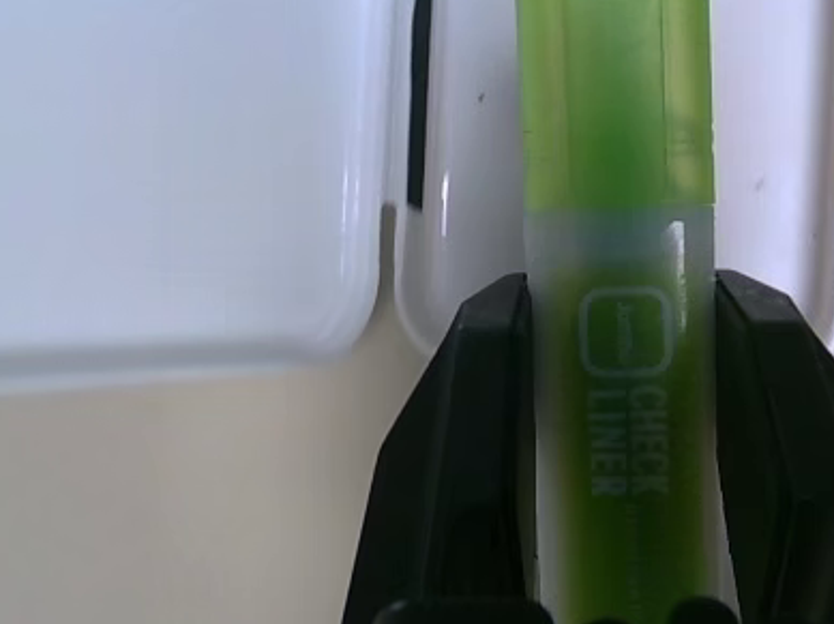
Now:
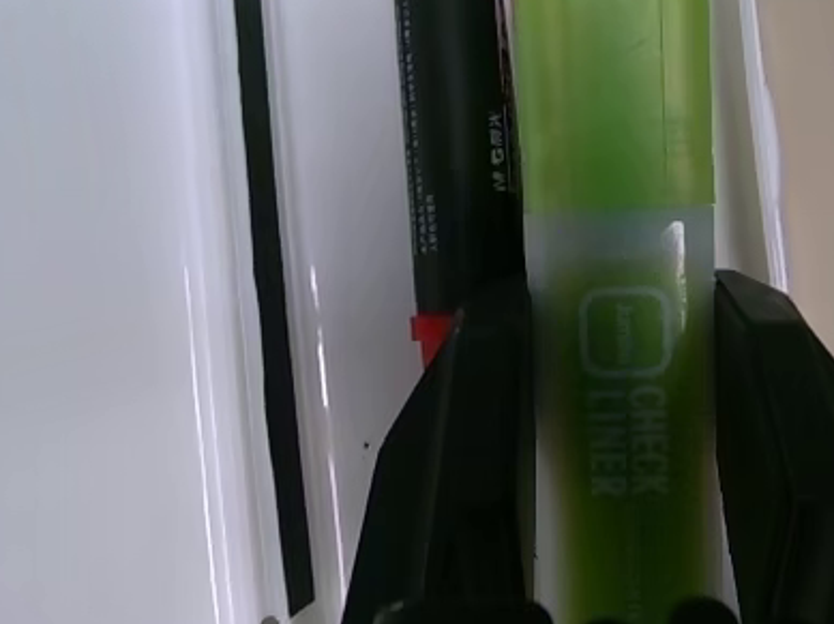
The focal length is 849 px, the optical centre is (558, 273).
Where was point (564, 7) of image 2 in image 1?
moved
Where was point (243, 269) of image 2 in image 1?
out of view
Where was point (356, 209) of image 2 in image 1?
out of view
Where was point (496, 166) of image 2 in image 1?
out of view
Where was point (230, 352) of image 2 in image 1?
out of view
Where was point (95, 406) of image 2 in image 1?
out of view
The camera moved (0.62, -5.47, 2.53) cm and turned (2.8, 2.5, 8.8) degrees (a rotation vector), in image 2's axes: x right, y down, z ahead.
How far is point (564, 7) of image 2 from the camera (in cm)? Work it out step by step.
Match in image 1: it moved, so can't triangulate
Depth by eye ≈ 10.3 cm
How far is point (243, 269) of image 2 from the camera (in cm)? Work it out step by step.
Match in image 1: out of view, so can't triangulate
Depth by eye ≈ 14.4 cm
